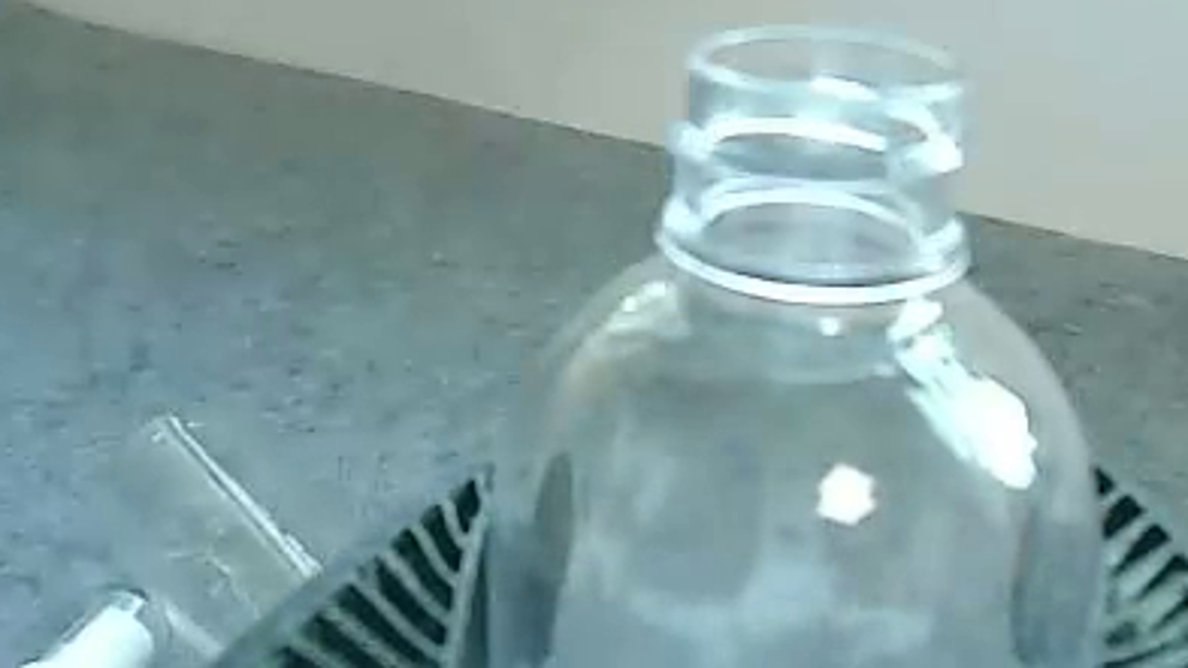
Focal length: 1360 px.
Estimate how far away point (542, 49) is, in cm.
56.7
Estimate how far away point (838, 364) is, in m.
0.096
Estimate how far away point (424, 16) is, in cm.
58.9
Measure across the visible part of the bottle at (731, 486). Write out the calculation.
True size ~ 4.6 cm
Edge pixels: (498, 482), (1093, 493)
Size in the image = sqrt((1093 - 498)**2 + (493 - 482)**2) = 595 px
